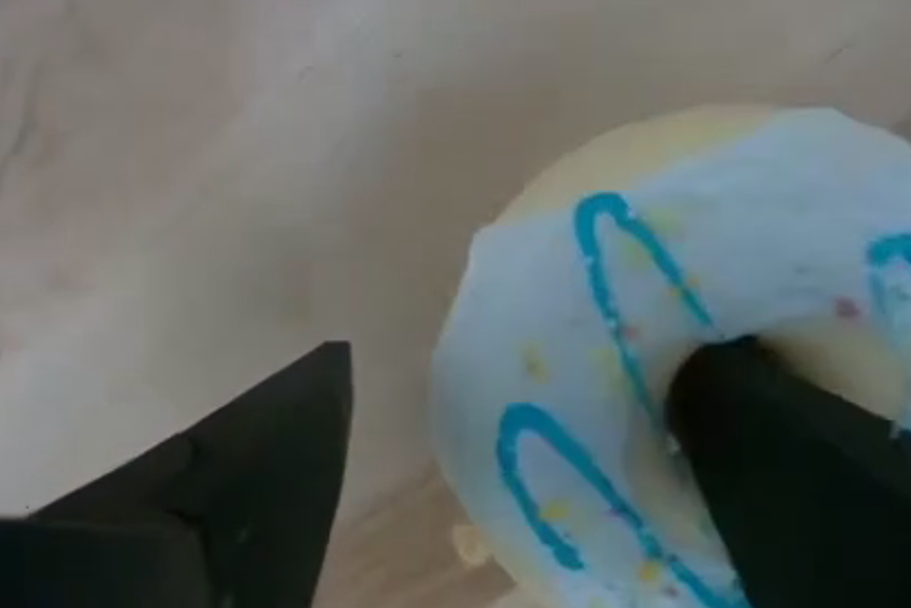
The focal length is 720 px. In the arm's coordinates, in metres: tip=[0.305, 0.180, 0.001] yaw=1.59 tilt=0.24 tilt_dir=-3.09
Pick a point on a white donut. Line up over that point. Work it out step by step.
White donut: at (735, 222)
Going straight down, the gripper lands at: (524, 366)
Offset right in the picture: about 0.026 m
Offset up in the picture: about 0.023 m
Picture right, in the arm's axes = (cos(yaw), sin(yaw)) = (cos(1.59), sin(1.59)) = (-0.019, 1.000)
Picture up, in the arm's axes = (-sin(yaw), cos(yaw)) = (-1.000, -0.019)
Move = offset right * picture right + offset up * picture up = 0.026 * (-0.019, 1.000) + 0.023 * (-1.000, -0.019) = (-0.023, 0.026) m
New position = tip + move = (0.305, 0.180) + (-0.023, 0.026) = (0.282, 0.206) m
Length of the move = sqrt((-0.023)^2 + 0.026^2) = 0.035 m
Already lined up (within 0.02 m)? 0.035 >= 0.02, so no
